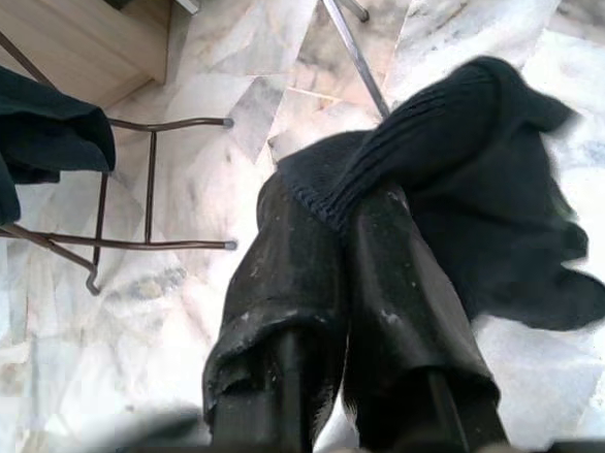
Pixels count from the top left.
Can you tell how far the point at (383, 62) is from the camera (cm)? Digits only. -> 104.5
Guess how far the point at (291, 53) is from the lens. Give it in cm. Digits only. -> 123.3
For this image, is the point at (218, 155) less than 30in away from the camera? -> No
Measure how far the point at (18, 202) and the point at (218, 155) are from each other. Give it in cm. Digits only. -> 71.7
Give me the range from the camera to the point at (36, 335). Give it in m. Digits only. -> 1.601
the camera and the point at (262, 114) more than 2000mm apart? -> No
